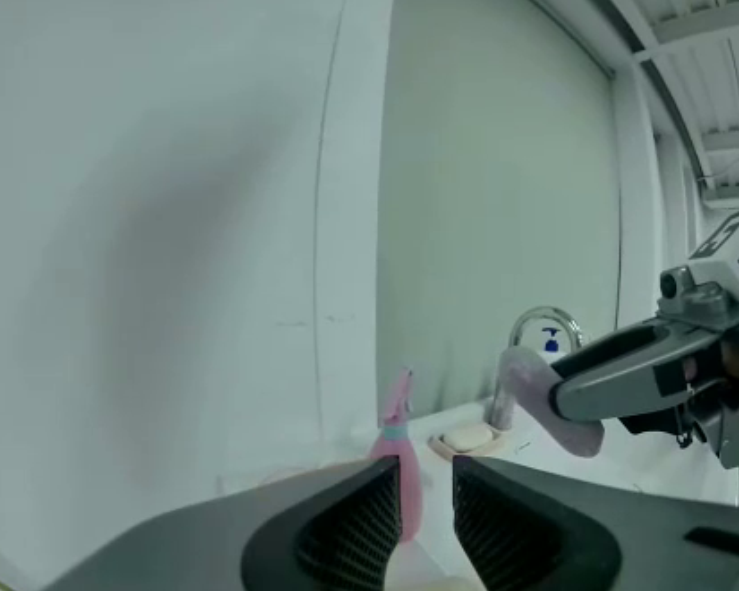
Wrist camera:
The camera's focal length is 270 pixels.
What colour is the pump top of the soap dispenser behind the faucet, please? Blue
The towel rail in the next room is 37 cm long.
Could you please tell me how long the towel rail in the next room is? 37 cm
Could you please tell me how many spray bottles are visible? One
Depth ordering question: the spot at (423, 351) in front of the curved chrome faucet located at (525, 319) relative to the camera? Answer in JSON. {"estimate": false}
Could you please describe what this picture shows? A wrist camera view shows a gripper's dark ribbed fingers in front of a white sink area with a pink spray bottle, a bar of soap on a dish and a curved chrome faucet, while another robotic gripper on the right holds a soft pinkish-grey item.
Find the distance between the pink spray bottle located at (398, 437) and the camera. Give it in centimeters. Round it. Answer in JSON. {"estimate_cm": 27}
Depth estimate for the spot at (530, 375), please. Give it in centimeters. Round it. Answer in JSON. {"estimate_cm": 14}
